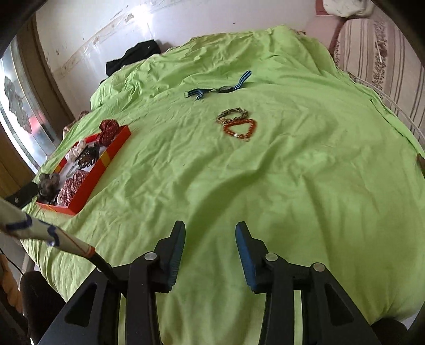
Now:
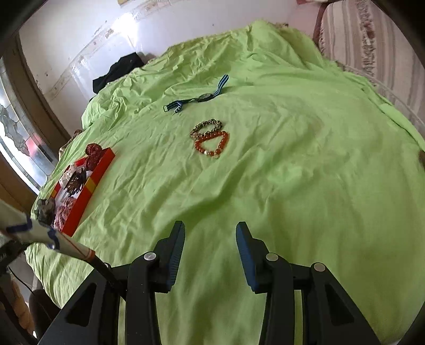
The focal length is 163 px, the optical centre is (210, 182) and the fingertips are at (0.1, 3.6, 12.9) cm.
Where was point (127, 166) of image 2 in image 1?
[150, 142]
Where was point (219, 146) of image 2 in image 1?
[249, 131]
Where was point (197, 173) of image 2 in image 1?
[229, 152]
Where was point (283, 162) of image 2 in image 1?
[308, 149]
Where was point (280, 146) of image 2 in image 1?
[305, 136]
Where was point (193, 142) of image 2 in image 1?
[221, 126]
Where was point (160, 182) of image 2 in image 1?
[191, 157]
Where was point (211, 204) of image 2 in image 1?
[249, 178]
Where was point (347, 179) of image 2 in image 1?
[360, 169]
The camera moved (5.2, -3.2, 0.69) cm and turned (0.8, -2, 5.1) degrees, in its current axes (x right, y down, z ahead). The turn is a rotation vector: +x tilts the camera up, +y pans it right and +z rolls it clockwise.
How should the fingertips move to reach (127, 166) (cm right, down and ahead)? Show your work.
In image 1: (150, 142)
Lens distortion: too large to triangulate
Depth by eye ≈ 30.3 cm
Right of the camera ≈ -16.8 cm
Down from the camera ≈ -3.3 cm
From the fingertips = (right, down, depth) − fingertips = (-16.8, -3.3, 30.3) − (0.1, 3.6, 12.9) = (-16.9, -6.9, 17.4) cm
Would the fingertips close on that exact spot? no
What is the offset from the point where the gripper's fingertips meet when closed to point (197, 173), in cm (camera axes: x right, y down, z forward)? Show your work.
In image 1: (229, 152)
Lens distortion: small
Without the rotation = (229, 152) rotated by (-0.8, 2, -5.1) degrees = (232, 152)
Disparity in x = 232 − 197 = 35 px
Pixels from centre = 232 − 210 = 22 px
Depth = (focal length × move right − pixels from centre × move ahead) ÷ disparity = (163 × 5.2 − 22 × 0.69) ÷ 35 = (847.6 − 15.18) ÷ 35 = 832.42 ÷ 35 = 23.8 cm
Right of the camera = (x − centre x) × depth ÷ focal length = (197 − 210) × 23.8 ÷ 163 = -1.9 cm
Down from the camera = (y − centre y) × depth ÷ focal length = (173 − 182) × 23.8 ÷ 163 = -1.3 cm
From the fingertips = (right, down, depth) − fingertips = (-1.9, -1.3, 23.8) − (0.1, 3.6, 12.9) = (-2.0, -4.9, 10.9) cm
Would the fingertips close on that exact spot? no
